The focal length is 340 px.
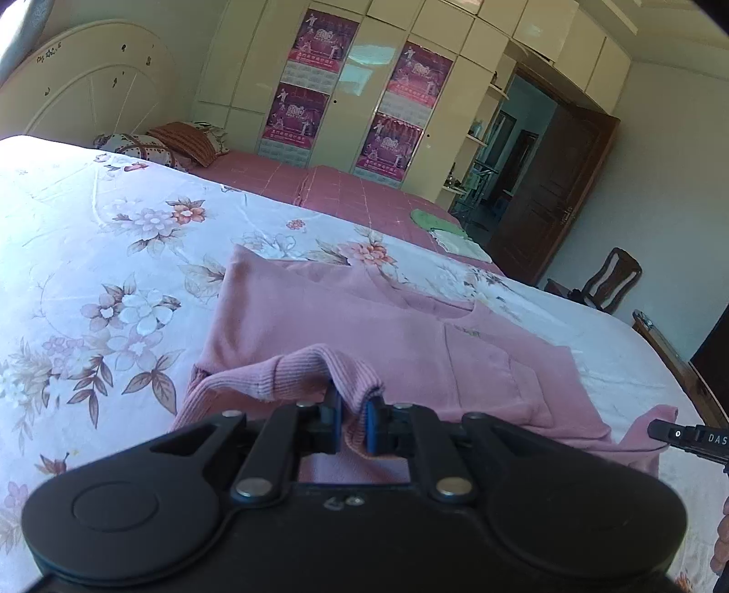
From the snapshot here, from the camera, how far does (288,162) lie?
2.32m

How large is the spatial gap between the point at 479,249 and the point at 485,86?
154.5 cm

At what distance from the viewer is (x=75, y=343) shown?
0.682ft

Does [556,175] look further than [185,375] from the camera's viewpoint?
Yes

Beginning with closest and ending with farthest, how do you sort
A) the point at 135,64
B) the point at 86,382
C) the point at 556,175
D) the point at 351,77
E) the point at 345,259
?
the point at 86,382
the point at 345,259
the point at 135,64
the point at 351,77
the point at 556,175

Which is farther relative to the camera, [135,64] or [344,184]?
[344,184]

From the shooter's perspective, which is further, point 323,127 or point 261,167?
point 323,127

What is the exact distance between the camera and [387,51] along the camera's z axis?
74.08 inches

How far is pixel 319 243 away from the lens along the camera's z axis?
0.49m

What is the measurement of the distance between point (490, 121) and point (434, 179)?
2.837ft

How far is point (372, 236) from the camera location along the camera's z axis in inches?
22.70

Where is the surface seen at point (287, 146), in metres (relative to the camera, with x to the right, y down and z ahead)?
(-0.499, -1.175, 2.252)

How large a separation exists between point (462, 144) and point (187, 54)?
2190 millimetres

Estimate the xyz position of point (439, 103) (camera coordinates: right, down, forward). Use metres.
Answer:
(0.627, -1.511, 2.144)

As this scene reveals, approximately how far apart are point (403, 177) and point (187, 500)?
2672 mm

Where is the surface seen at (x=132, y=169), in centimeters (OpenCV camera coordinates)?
(-38.8, -24.0, 46.1)

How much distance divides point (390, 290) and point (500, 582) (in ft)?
1.34

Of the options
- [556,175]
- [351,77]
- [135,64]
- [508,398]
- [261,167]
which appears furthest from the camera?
[556,175]

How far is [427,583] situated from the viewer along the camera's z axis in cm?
3.8

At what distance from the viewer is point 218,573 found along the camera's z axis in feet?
0.12

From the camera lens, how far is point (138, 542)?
3.9 cm

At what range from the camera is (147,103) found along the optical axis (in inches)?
49.88

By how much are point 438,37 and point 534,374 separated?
8.221 feet
